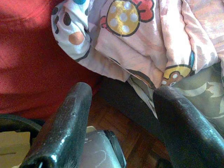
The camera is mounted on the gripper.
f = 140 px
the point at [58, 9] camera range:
25 cm
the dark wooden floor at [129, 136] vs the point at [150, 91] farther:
The dark wooden floor at [129, 136]
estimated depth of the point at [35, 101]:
37 cm
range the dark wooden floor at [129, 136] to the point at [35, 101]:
40 cm
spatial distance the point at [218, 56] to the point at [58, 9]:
30 cm
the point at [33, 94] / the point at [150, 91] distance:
29 cm
